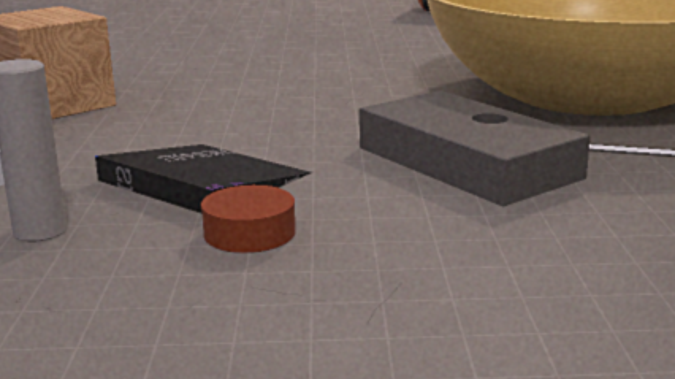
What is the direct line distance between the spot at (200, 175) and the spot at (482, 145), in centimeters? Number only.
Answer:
10.9
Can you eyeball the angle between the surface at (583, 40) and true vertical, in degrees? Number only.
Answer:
17
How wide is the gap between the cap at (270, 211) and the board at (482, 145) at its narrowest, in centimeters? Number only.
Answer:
7.1
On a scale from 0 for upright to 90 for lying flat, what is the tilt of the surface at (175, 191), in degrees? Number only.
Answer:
0
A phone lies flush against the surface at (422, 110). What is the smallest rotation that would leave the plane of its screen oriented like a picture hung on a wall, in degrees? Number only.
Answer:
90
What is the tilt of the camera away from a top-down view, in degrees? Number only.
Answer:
69
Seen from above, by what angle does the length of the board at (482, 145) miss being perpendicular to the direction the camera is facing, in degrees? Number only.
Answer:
54
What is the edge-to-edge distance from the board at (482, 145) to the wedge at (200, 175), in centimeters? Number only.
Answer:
3.4
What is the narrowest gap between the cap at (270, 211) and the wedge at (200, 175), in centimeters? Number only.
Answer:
0.6
